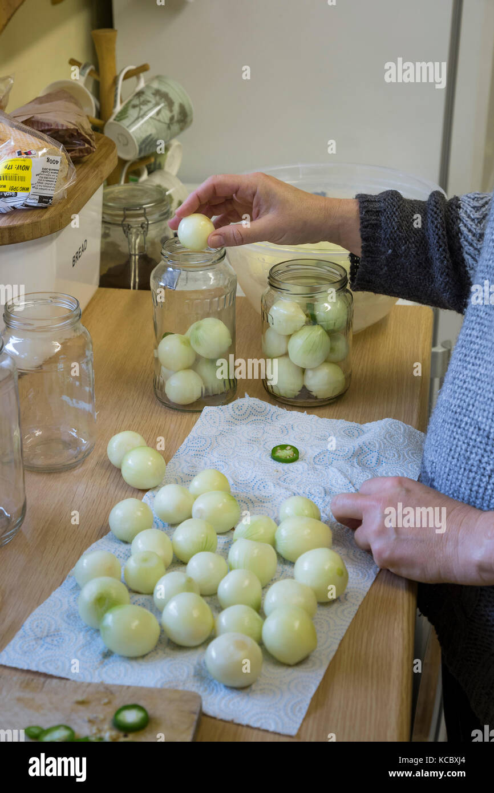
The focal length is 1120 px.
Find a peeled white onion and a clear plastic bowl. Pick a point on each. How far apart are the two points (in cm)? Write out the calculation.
Peeled white onion: at (290, 634), depth ≈ 88.4 cm
Clear plastic bowl: at (333, 188), depth ≈ 139.0 cm
Gap in the image plane ≈ 45.1 cm
Depth gap = 139.0 - 88.4 = 50.6 cm
Total distance = sqrt(gap in the image plane^2 + depth gap^2) = sqrt(45.1^2 + 50.6^2) = 67.8 cm
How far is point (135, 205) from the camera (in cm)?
138.2
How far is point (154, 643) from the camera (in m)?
0.901
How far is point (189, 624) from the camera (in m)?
0.894
